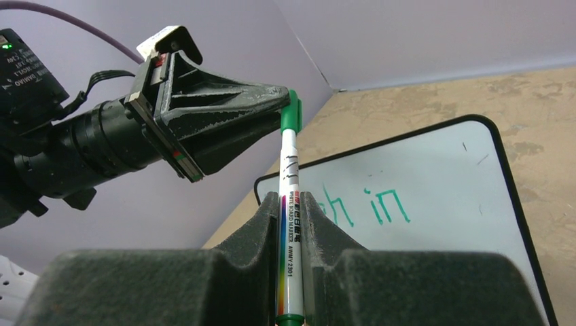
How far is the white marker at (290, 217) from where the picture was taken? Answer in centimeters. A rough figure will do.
12 cm.

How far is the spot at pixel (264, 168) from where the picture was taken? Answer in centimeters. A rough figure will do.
88 cm.

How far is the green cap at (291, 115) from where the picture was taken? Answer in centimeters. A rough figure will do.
19 cm.

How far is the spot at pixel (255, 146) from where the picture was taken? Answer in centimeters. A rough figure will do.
86 cm.

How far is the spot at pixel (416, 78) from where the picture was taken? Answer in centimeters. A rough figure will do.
72 cm.

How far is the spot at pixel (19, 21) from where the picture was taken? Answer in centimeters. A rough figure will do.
55 cm.

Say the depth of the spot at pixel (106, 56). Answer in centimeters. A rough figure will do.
63 cm.

